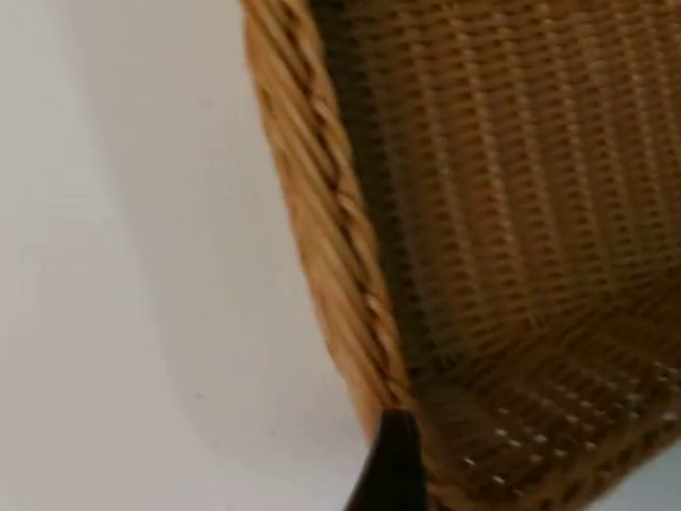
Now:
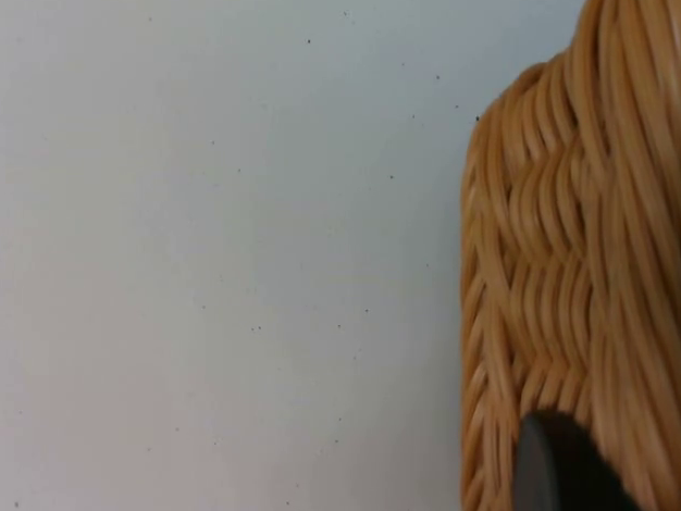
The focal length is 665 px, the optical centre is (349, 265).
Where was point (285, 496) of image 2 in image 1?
[269, 274]
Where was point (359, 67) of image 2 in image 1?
out of view
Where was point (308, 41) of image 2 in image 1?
out of view
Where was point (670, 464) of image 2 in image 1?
on the gripper
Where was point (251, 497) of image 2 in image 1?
[233, 275]
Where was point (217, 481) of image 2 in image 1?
[194, 259]
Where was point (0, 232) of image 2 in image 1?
out of view
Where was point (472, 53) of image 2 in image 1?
out of view
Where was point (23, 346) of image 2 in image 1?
out of view
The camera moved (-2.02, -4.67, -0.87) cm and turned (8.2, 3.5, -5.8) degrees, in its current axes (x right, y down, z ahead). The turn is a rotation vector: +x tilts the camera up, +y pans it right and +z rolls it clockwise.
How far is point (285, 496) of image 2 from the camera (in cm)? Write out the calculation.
In image 1: (269, 274)
Lens distortion: small
With the camera's turn undone = (269, 274) rotated by (-8.2, -3.5, 5.8) degrees = (221, 360)
Parallax in y = 360 - 496 = -136 px
Pixels from centre = 360 - 265 = 95 px
Depth = (focal length * move down - pixels from centre * move ahead) / parallax = (665 * (-4.67) - 95 * (-0.87)) / (-136) = (-3105.55 - (-82.65)) / (-136) = -3022.9 / (-136) = 22.2 cm
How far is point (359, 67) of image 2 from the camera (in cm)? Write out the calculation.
In image 1: out of view, so can't triangulate
Estimated depth ~ 26.8 cm
